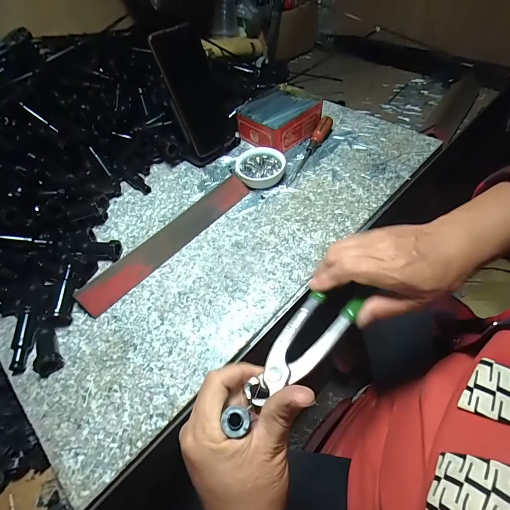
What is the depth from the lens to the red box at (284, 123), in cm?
52.9
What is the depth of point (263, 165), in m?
0.449
